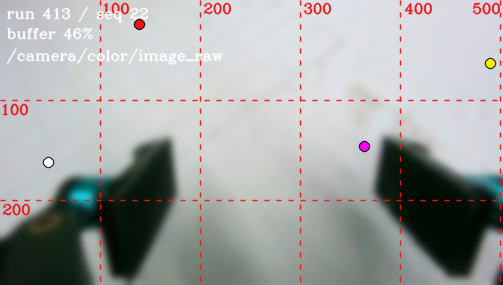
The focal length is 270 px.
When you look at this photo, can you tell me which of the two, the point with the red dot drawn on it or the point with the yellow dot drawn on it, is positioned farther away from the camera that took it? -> point with the red dot drawn on it
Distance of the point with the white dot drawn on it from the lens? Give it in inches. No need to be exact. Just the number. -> 5
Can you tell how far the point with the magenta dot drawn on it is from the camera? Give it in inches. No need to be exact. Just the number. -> 5
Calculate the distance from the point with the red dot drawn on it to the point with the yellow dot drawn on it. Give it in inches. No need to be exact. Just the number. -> 8
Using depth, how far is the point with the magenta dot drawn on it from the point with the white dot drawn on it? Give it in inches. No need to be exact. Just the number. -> 6
